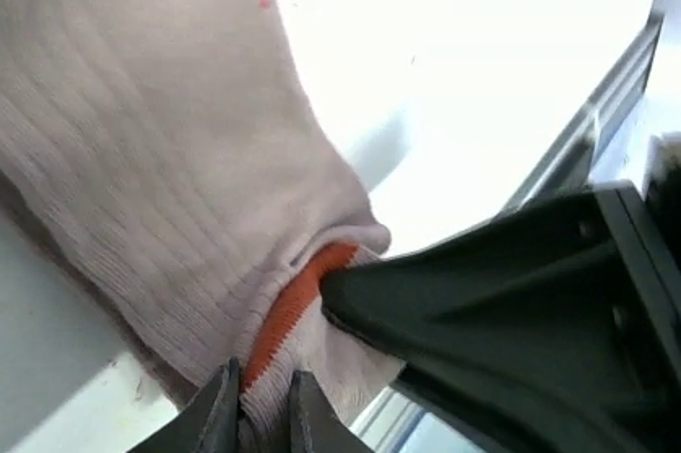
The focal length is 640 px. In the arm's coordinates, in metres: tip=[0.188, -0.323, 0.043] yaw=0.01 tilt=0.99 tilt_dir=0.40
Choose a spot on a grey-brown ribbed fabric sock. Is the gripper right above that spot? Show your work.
Grey-brown ribbed fabric sock: pixel (103, 49)
Spot straight below the gripper: (268, 381)
Gap right in the image: about -0.010 m
Gap up in the image: about 0.071 m
Image right, in the arm's axes = (cos(yaw), sin(yaw)) = (cos(0.01), sin(0.01)) = (1.000, 0.010)
Image up, in the arm's axes = (-sin(yaw), cos(yaw)) = (-0.010, 1.000)
Move = gap right * image right + gap up * image up = -0.010 * (1.000, 0.010) + 0.071 * (-0.010, 1.000) = (-0.011, 0.071) m
Goal = tip + move = (0.188, -0.323) + (-0.011, 0.071) = (0.177, -0.252) m
Distance to move = sqrt((-0.011)^2 + 0.071^2) = 0.072 m
Lined up (within 0.02 m)? 0.072 >= 0.02, so no
